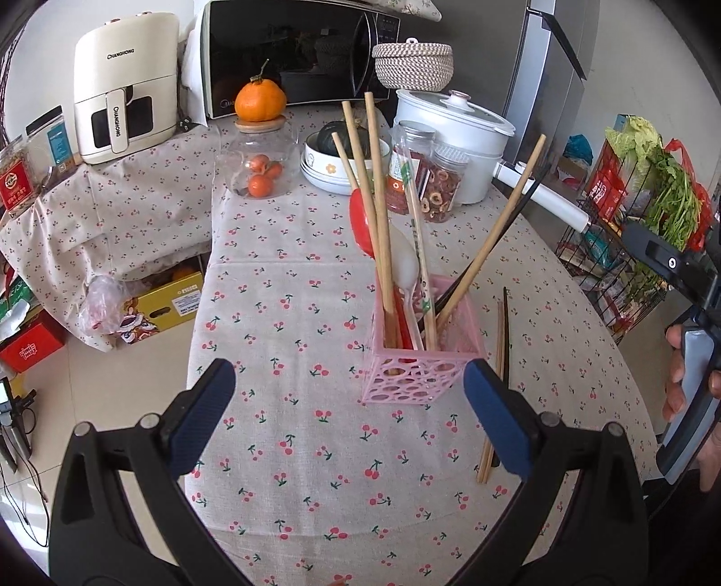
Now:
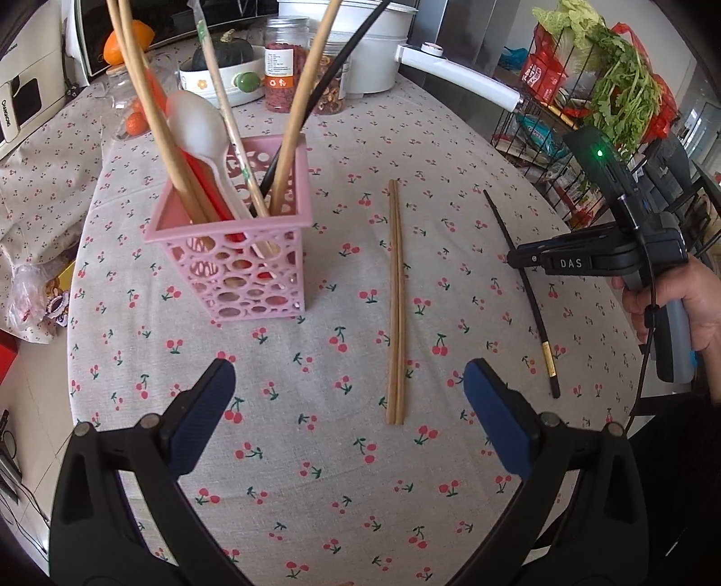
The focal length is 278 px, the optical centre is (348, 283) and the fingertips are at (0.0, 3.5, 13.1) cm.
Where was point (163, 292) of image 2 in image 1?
[310, 368]
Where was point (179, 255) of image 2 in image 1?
[386, 362]
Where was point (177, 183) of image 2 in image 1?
[388, 309]
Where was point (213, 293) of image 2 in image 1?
[383, 385]
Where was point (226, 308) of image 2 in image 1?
[382, 394]
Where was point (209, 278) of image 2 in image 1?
[390, 377]
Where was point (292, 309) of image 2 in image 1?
[426, 399]
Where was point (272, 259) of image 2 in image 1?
[443, 372]
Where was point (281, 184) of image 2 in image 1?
[448, 316]
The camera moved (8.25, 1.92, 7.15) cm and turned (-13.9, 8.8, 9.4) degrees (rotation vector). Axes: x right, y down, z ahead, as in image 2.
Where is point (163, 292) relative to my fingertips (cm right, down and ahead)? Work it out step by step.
Same point in image 1: (310, 368)
Lens distortion: too large to triangulate
Depth by eye ≈ 18.7 cm
Right of the camera ≈ -14.8 cm
Down from the camera ≈ 0.7 cm
Offset = (right, down, depth) - fingertips = (-14.8, 0.7, 18.7) - (0.0, 3.5, 13.1) = (-14.8, -2.8, 5.6) cm
Between the fingers? no
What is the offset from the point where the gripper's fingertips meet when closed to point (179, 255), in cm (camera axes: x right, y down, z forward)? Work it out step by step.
Same point in image 1: (386, 362)
Lens distortion: too large to triangulate
Depth by eye ≈ 11.6 cm
Right of the camera ≈ -8.2 cm
Down from the camera ≈ -1.4 cm
Offset = (right, down, depth) - fingertips = (-8.2, -1.4, 11.6) - (0.0, 3.5, 13.1) = (-8.2, -4.9, -1.5) cm
Between the fingers? no
